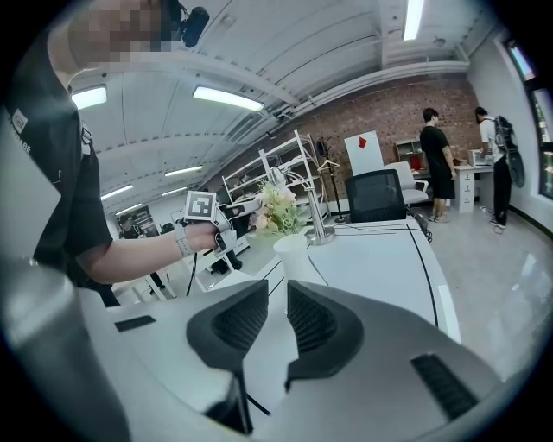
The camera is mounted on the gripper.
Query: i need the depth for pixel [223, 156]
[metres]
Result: About 4.272 metres.
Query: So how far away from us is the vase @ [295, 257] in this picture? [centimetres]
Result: About 20.4 centimetres.
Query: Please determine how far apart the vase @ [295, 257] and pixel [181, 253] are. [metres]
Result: About 0.249 metres.
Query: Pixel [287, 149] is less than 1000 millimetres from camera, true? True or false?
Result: False.
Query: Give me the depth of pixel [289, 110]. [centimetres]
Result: About 228.4 centimetres.
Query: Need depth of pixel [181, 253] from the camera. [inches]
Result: About 9.7 inches.
